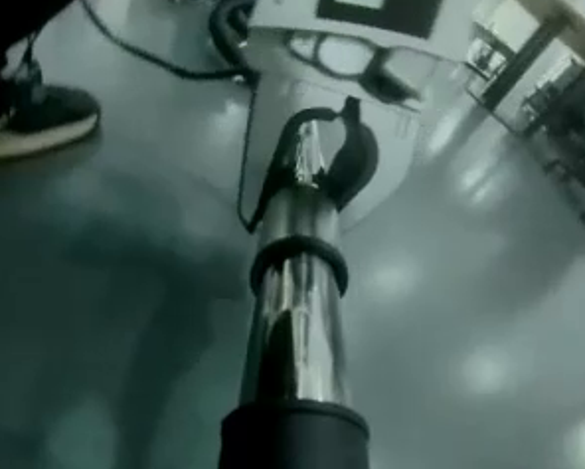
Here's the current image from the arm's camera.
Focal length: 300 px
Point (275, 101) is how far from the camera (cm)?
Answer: about 16.8 cm
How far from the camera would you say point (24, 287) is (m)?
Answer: about 0.226 m
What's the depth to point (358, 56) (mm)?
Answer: about 146 mm
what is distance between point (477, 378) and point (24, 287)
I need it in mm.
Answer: about 512 mm
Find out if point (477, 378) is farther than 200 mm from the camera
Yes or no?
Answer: yes
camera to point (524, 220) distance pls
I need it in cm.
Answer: about 71.3 cm
